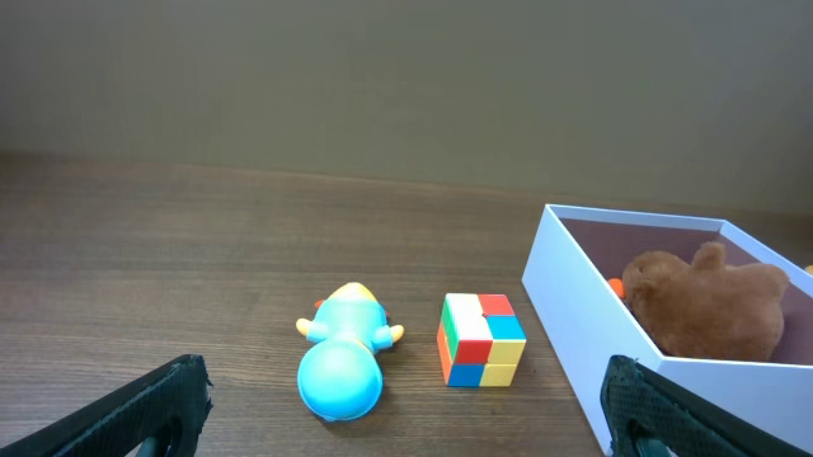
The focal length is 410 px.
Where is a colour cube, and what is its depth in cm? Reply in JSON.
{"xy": [480, 337], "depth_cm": 28.2}
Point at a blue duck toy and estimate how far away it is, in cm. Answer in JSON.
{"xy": [339, 380], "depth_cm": 24.7}
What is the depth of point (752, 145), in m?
0.63
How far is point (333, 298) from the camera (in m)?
0.31
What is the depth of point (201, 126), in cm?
57.4
